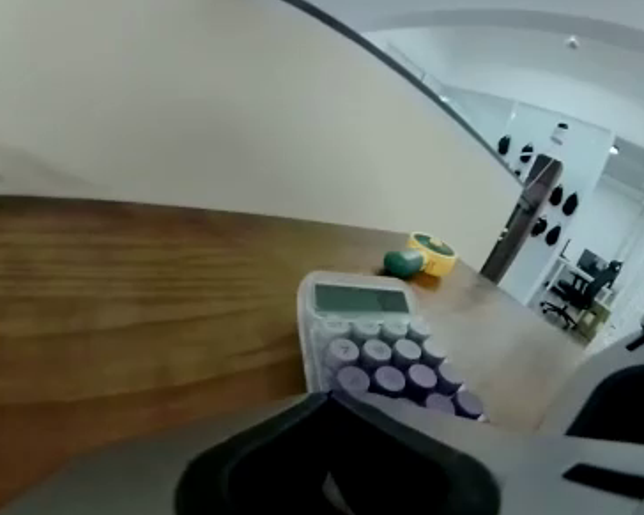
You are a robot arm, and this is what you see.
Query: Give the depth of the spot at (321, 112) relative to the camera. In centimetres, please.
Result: 32.7 cm
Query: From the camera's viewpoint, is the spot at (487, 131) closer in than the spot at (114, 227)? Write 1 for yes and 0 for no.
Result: 0
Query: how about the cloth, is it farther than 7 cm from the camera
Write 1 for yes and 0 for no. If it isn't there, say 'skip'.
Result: skip
